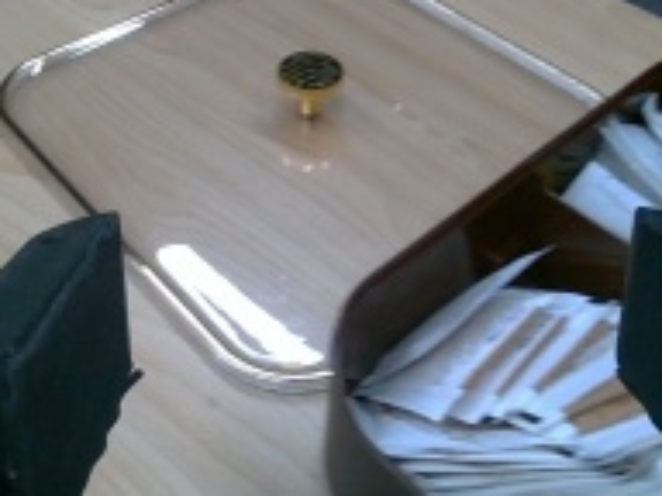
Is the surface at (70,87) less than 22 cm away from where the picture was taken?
nope
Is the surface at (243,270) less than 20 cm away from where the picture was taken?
nope
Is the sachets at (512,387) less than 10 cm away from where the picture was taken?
nope
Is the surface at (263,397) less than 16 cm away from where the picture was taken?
nope
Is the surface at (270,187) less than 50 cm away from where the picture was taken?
yep
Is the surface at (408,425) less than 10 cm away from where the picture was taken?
nope
